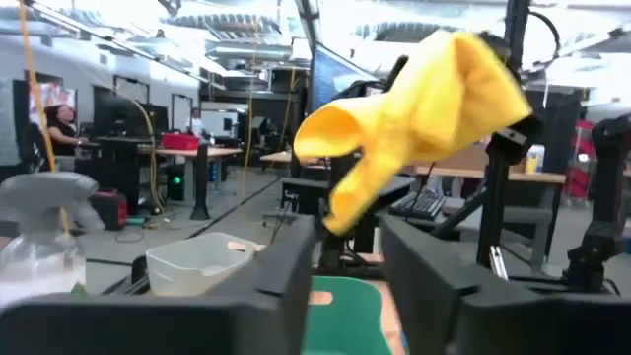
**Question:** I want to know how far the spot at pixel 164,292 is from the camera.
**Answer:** It's roughly 0.60 m from the lens.

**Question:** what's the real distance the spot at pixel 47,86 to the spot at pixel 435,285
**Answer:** ~6.15 m

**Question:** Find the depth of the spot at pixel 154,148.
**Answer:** 4.64 m or so.

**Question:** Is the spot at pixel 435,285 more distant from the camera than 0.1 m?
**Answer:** No

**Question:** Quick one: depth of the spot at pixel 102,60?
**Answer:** 4.88 m from the camera.

